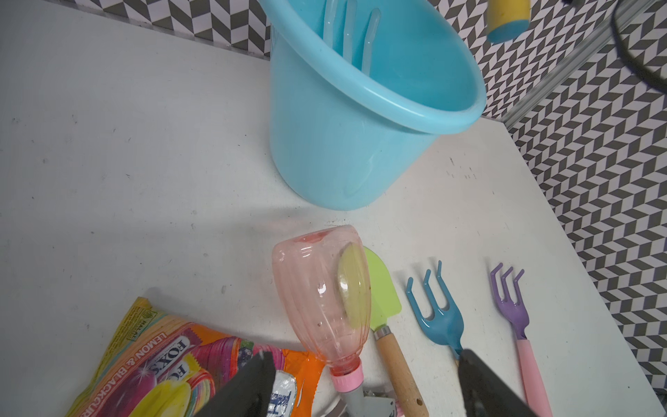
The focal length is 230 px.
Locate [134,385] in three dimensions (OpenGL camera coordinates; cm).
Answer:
(-14.9, -10.6, -16.1)

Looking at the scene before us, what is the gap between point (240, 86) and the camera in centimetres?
34.7

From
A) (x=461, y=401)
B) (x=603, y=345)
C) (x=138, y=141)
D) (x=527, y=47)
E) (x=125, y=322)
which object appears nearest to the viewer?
(x=125, y=322)

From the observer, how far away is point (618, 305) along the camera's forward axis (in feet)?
1.78

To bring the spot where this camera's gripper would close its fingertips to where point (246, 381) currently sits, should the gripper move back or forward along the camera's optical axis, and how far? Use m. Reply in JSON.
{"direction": "back", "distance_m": 0.024}

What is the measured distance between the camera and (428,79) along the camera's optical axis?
0.917ft

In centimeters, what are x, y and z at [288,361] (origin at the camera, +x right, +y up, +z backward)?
(-5.5, -11.8, -20.9)

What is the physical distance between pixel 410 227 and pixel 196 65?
38.0 cm

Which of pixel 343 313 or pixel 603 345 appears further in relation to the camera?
pixel 603 345

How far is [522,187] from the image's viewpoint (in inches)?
22.33

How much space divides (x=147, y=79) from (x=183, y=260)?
230 millimetres

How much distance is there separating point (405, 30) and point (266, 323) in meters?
0.35

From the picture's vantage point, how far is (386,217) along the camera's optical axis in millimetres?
355

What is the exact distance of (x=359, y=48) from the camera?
293mm

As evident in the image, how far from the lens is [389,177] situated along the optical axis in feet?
0.86

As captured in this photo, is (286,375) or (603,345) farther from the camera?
(603,345)

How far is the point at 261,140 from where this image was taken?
322 mm

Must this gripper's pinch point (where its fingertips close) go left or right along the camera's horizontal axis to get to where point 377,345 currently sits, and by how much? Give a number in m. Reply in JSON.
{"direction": "right", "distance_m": 0.031}

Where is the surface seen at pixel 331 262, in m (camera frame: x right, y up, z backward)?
(-0.016, -0.035, -0.206)

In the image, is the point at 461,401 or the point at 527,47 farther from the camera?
the point at 527,47

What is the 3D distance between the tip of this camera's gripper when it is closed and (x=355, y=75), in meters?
0.15

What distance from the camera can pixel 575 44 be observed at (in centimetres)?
55.5

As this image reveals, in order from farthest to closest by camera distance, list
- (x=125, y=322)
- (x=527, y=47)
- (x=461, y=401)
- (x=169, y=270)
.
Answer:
(x=527, y=47)
(x=461, y=401)
(x=169, y=270)
(x=125, y=322)

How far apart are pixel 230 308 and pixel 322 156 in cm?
16.3

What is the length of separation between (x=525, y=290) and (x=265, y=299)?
1.450 feet

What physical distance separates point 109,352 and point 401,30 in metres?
0.41

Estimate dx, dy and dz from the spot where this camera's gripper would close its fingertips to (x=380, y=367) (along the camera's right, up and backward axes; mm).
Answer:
(33, -102, -164)
